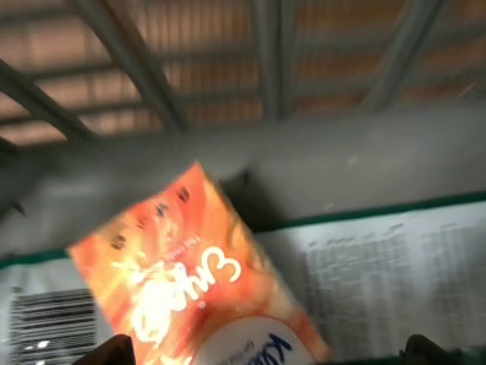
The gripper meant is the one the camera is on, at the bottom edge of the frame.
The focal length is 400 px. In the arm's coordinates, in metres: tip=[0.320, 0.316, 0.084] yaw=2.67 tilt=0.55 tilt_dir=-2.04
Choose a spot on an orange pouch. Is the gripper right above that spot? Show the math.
Orange pouch: pixel (191, 290)
Spot straight below the gripper: (263, 336)
Error right in the picture ≈ -0.022 m
Error up in the picture ≈ 0.014 m
Picture right, in the arm's axes = (cos(yaw), sin(yaw)) = (cos(2.67), sin(2.67)) = (-0.891, 0.454)
Picture up, in the arm's axes = (-sin(yaw), cos(yaw)) = (-0.454, -0.891)
Move = error right × picture right + error up × picture up = -0.022 × (-0.891, 0.454) + 0.014 × (-0.454, -0.891) = (0.013, -0.022) m
Target = tip + move = (0.320, 0.316) + (0.013, -0.022) = (0.333, 0.294) m
Length of the move = √(0.013² + (-0.022)²) = 0.026 m
Lined up (within 0.02 m)? 0.026 ≥ 0.02, so no
